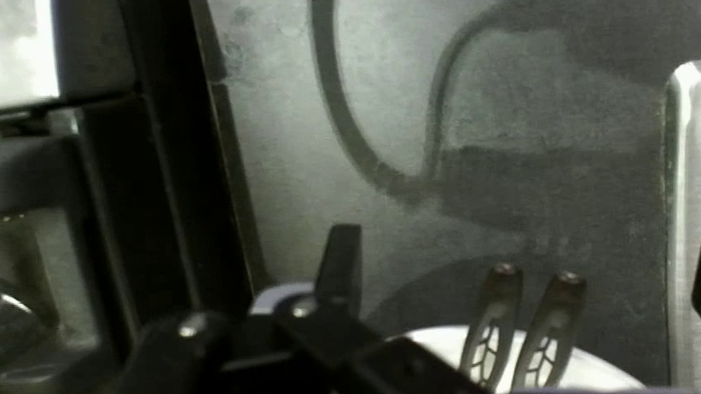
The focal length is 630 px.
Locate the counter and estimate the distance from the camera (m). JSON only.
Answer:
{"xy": [418, 53], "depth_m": 0.245}

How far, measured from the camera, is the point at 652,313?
25.0 cm

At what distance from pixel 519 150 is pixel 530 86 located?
0.026 m

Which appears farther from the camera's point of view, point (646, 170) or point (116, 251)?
point (646, 170)

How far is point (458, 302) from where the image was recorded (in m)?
0.268

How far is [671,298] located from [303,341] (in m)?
0.199

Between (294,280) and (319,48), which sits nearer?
(319,48)

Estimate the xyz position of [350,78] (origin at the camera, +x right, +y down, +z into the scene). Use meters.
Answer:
(0.000, -0.048, 0.254)

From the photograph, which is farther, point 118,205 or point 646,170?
point 646,170

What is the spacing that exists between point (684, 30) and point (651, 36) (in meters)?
0.012

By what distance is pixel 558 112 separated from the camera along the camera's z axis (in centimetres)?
23.9

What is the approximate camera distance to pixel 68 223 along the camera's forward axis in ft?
0.653

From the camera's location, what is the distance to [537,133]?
242 millimetres

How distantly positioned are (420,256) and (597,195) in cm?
7.7

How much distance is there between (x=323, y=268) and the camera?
0.435 feet

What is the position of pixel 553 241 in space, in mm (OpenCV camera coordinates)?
(84, 19, 252)

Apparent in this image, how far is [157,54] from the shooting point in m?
0.244

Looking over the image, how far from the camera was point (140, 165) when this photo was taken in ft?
0.750
